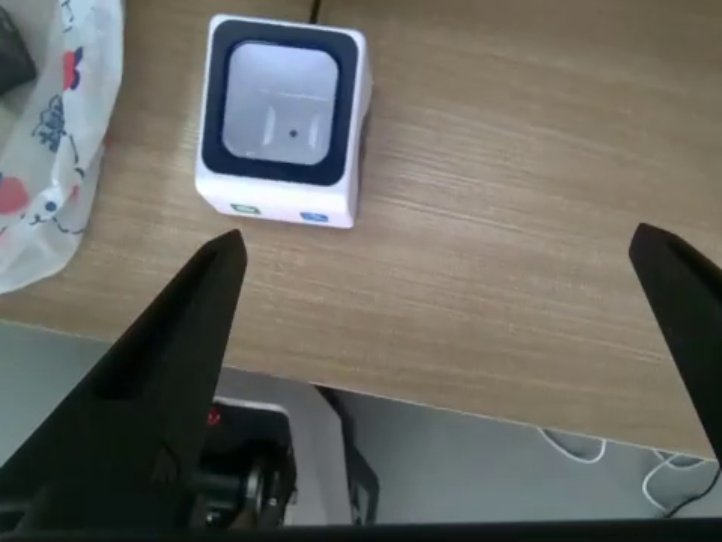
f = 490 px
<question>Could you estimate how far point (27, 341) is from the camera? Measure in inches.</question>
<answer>42.2in, roughly.</answer>
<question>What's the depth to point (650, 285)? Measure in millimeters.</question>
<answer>Somewhere near 106mm.</answer>
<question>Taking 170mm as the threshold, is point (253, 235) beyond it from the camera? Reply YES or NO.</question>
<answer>YES</answer>
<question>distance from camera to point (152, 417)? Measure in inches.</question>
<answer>Its depth is about 3.0in.</answer>
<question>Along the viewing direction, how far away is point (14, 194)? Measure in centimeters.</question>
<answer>I'd estimate 35.0cm.</answer>
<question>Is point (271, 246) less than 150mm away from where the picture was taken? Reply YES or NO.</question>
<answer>NO</answer>
